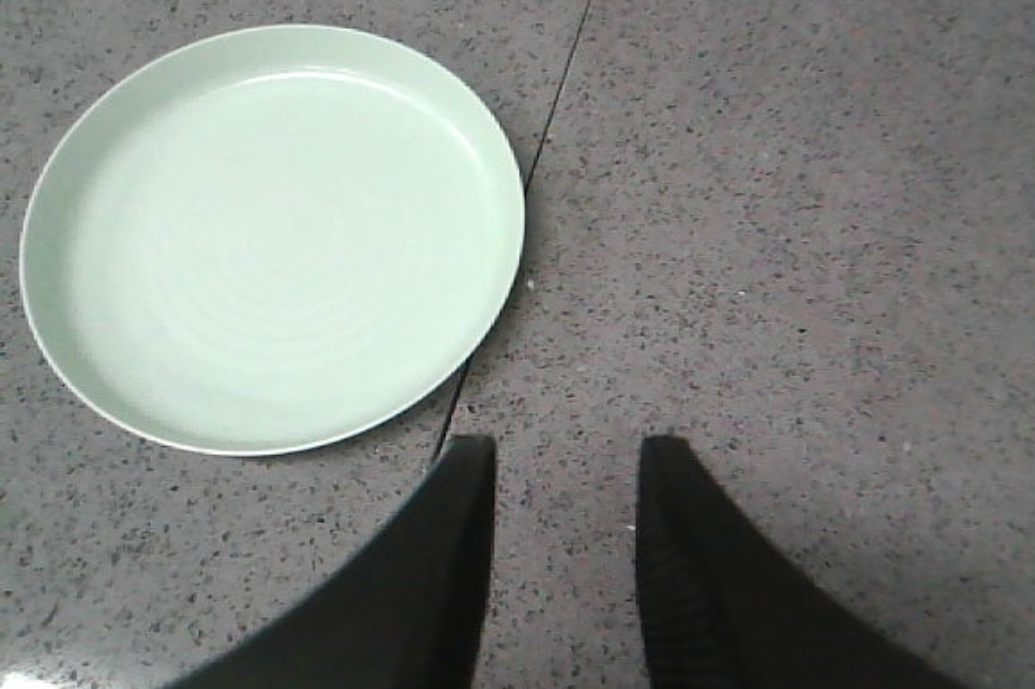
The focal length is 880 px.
Find the true width of the round mint-green plate.
Answer:
About 18.7 cm.
Estimate the distance between the camera and the round mint-green plate.
Answer:
The depth is 36.0 cm.
